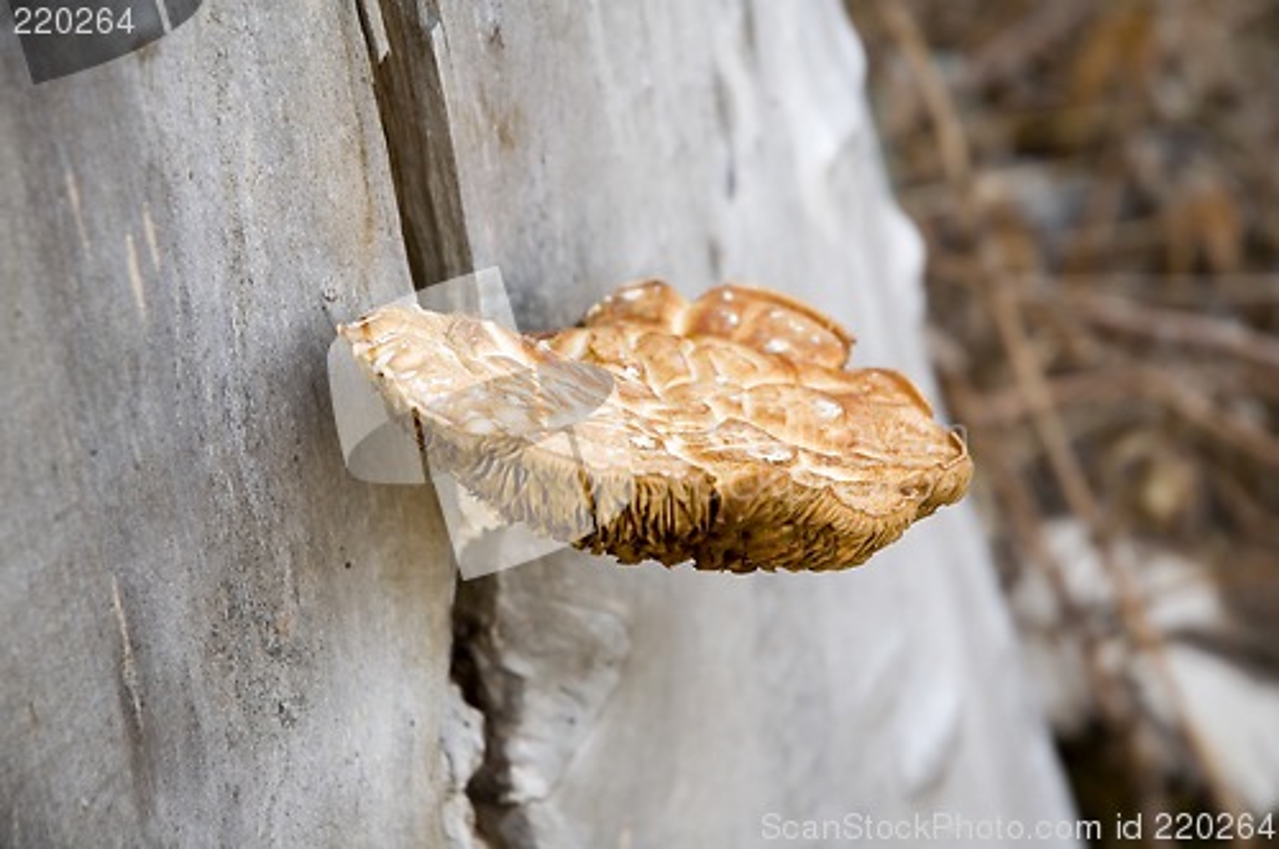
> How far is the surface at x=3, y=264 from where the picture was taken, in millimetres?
Approximately 333 millimetres.
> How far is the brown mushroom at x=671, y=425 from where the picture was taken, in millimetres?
Approximately 383 millimetres.
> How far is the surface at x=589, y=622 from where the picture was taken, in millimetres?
Approximately 475 millimetres.
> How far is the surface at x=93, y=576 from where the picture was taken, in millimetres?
Approximately 354 millimetres.
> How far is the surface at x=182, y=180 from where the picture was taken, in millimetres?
Approximately 364 millimetres.
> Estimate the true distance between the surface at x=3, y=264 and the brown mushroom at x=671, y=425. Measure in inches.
Approximately 4.3 inches.
